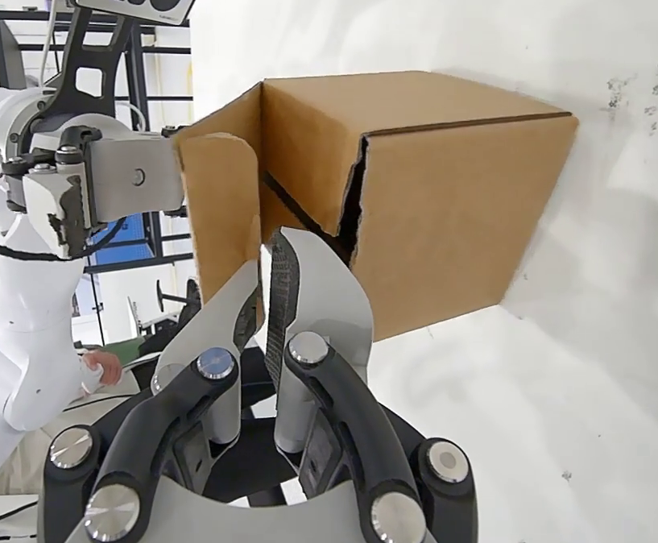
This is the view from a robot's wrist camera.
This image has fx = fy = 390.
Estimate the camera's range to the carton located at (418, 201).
about 11.6 centimeters
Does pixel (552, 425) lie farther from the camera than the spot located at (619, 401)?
yes
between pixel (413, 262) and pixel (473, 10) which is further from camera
pixel (473, 10)
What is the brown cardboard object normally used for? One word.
Packaging
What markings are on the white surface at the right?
It has a few small dark smudges and specks.
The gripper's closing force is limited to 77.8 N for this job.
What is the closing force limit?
77.8 N
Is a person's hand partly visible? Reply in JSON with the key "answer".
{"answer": "yes"}
